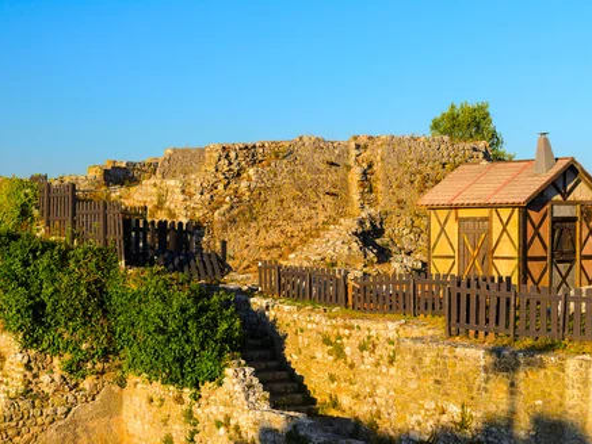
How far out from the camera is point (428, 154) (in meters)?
30.2

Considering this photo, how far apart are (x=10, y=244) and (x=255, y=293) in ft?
16.8

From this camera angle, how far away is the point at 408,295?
17.5 metres

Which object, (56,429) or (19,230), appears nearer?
(56,429)

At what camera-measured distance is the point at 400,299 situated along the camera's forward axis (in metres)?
17.6

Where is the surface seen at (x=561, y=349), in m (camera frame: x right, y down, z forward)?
(3.71, 1.79, 13.91)

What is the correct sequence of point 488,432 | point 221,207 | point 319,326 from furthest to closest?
point 221,207 > point 319,326 > point 488,432

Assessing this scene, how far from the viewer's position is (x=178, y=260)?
73.3 ft

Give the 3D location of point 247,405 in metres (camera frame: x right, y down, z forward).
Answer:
(-0.82, 3.07, 16.67)

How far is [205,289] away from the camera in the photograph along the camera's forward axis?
19.7 meters

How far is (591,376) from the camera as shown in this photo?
13076 mm

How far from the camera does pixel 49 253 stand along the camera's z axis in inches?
796

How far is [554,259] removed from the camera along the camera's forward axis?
78.1 ft

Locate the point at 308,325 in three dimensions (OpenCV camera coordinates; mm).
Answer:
(223, 1898, 18250)

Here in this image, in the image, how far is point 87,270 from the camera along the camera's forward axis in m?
20.1

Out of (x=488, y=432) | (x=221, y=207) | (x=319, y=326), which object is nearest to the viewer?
(x=488, y=432)

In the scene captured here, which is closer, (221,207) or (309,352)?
(309,352)

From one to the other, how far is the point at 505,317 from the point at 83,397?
28.4 ft

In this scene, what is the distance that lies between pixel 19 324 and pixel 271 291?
5.10 meters

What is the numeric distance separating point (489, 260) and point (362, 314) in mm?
6683

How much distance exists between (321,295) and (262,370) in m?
2.04

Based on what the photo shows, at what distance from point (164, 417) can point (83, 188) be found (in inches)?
478

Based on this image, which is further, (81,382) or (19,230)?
(19,230)
